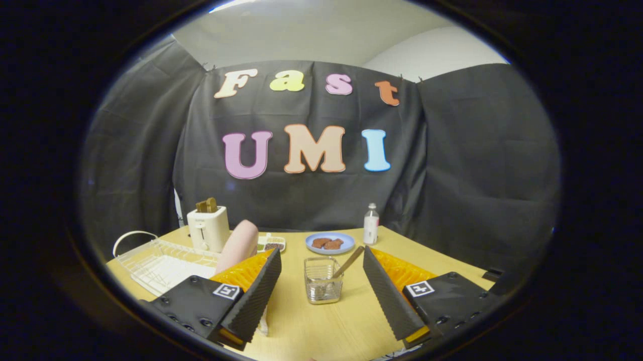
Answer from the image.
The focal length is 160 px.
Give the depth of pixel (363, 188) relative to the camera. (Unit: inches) ~40.9 in
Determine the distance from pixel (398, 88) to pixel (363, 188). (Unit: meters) ~1.114 m
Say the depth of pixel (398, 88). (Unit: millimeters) ~1124 mm
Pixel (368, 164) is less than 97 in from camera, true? yes
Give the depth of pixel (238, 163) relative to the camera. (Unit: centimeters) ~85.1 cm
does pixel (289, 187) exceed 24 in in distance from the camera yes
